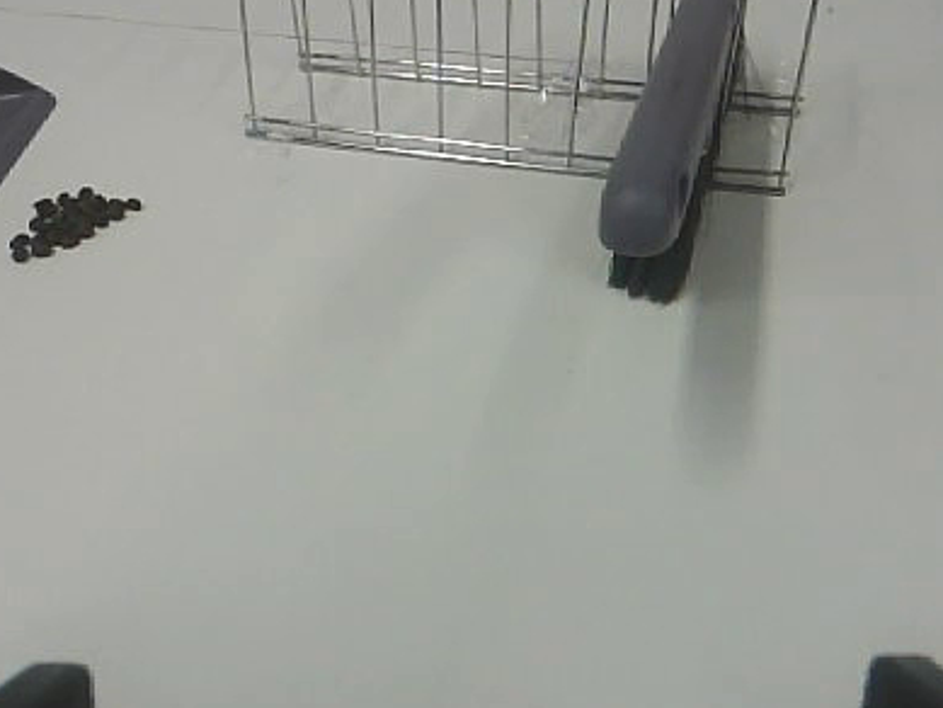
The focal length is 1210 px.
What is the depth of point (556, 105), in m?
0.696
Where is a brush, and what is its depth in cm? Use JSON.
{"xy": [675, 105], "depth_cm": 48.7}
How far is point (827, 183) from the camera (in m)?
0.642
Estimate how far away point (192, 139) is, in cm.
67.1
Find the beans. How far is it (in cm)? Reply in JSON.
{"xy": [76, 221], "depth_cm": 61.5}
